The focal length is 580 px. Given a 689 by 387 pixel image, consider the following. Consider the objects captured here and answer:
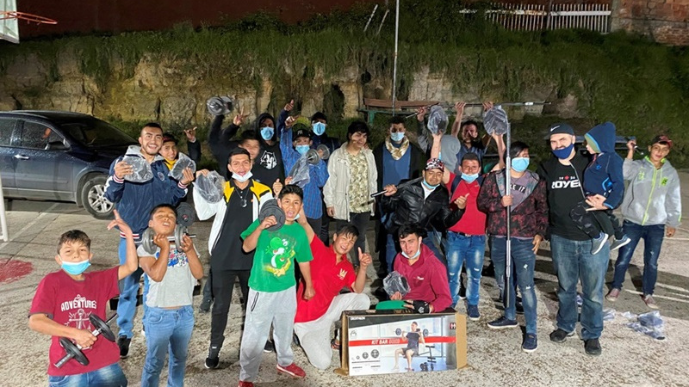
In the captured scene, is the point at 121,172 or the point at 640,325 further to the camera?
the point at 640,325

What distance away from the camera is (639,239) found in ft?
19.2

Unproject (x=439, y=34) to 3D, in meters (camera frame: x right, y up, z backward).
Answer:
(2.49, 4.17, -15.12)

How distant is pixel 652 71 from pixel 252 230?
1456 cm

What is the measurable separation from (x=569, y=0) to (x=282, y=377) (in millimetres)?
15625

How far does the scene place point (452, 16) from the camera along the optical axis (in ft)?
50.3

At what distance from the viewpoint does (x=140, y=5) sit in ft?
50.5

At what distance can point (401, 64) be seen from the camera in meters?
14.2

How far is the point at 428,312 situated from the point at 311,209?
2.04 m

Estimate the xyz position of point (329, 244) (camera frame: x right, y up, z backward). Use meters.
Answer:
(-0.20, -0.68, -7.64)

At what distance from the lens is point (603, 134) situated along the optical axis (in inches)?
180

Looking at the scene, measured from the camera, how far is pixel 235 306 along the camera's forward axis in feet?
18.8

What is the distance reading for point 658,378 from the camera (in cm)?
437

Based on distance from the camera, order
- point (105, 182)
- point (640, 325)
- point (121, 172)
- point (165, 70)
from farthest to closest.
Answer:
point (165, 70)
point (105, 182)
point (640, 325)
point (121, 172)

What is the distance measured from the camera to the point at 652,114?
14.6 meters

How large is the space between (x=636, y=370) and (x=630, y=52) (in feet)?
43.5

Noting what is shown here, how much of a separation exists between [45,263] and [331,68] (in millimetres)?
8771

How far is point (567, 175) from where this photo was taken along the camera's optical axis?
15.3 feet

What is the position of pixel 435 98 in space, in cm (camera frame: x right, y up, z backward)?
(229, 239, -1449)

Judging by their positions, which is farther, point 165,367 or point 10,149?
point 10,149

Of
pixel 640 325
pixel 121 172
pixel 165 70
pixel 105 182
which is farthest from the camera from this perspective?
pixel 165 70

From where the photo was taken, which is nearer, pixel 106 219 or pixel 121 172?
pixel 121 172

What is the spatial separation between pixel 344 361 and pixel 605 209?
7.73ft
